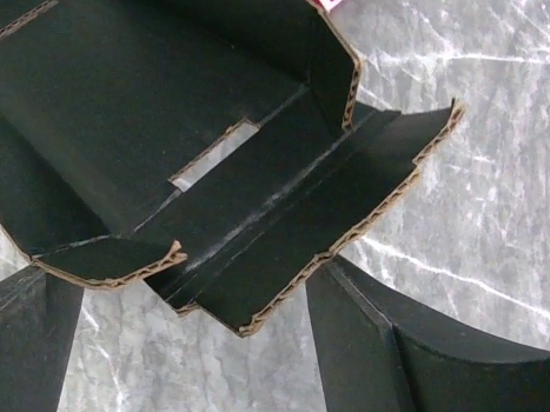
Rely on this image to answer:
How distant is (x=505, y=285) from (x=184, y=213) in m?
0.274

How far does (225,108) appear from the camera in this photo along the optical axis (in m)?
0.152

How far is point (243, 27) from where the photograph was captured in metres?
0.158

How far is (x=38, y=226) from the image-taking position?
12.7cm

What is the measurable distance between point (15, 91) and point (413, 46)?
0.232 metres

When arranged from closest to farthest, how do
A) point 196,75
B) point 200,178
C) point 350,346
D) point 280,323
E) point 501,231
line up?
point 350,346 < point 200,178 < point 196,75 < point 280,323 < point 501,231

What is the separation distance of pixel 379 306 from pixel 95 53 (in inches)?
5.32

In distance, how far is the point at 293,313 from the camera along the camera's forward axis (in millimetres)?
283

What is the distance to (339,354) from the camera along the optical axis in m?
0.113

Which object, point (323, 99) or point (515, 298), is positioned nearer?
point (323, 99)

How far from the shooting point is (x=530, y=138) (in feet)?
1.153

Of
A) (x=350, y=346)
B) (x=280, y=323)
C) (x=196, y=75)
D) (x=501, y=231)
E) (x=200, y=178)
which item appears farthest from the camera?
(x=501, y=231)

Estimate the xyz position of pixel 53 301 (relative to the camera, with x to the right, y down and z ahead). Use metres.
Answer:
(-0.054, 0.023, 0.118)

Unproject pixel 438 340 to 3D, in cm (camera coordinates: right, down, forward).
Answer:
(2.4, 2.0, 8.1)

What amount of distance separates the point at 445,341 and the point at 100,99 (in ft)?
0.422

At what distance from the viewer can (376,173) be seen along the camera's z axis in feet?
0.414

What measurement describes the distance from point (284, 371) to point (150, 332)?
0.078 m

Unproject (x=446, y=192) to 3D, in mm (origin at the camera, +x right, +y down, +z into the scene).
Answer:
(103, -8, 325)

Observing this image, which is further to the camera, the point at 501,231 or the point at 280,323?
the point at 501,231

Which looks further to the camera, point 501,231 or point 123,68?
point 501,231

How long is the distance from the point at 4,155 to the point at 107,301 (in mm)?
112

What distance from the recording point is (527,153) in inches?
13.79

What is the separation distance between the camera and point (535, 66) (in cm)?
35.3
